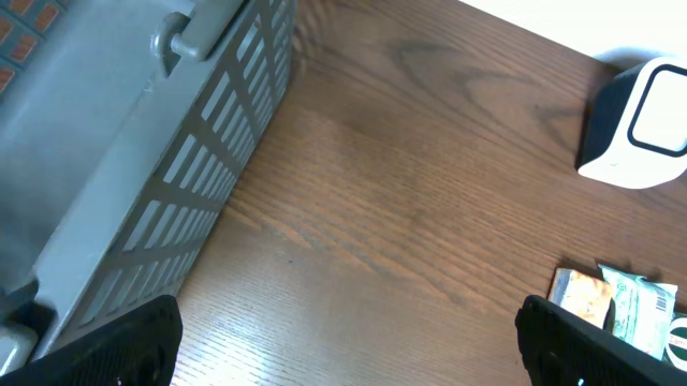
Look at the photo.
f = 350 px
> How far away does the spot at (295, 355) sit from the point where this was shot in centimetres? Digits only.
36.0
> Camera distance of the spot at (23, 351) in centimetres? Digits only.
11.6
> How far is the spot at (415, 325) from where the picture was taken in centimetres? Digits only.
37.6
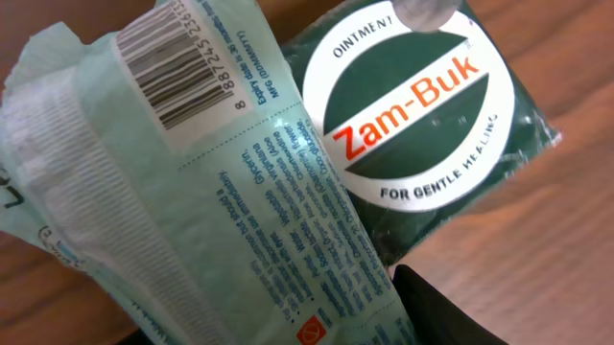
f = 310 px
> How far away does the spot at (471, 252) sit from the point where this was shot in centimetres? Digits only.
10.5
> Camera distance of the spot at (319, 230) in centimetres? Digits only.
6.1
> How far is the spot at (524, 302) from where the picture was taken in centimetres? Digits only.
10.7
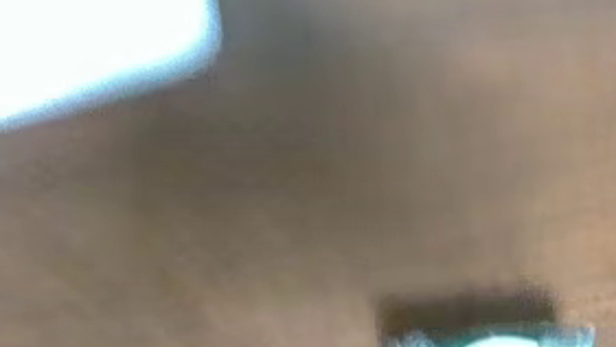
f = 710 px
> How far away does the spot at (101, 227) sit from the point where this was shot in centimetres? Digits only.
23.6
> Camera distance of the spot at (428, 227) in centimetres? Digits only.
24.3
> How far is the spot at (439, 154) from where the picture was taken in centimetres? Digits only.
25.3
